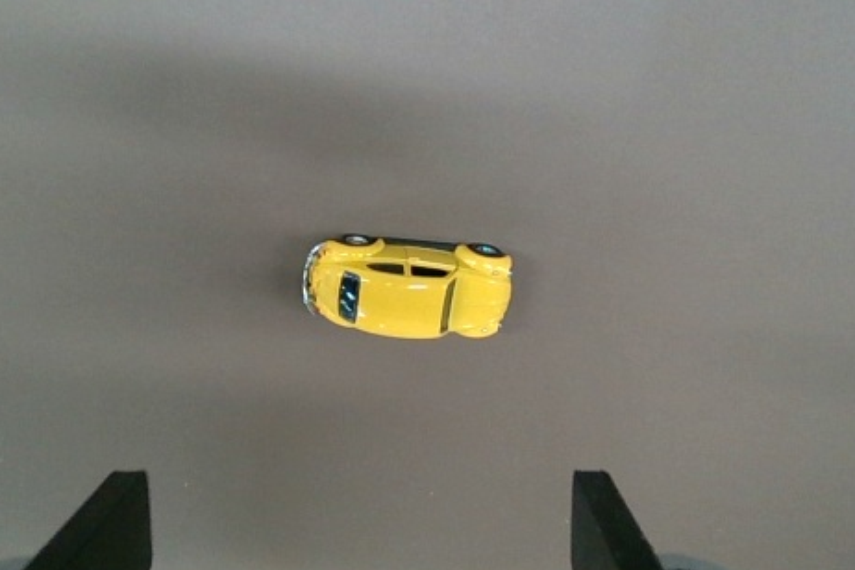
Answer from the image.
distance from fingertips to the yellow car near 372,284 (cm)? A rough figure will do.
About 19 cm.
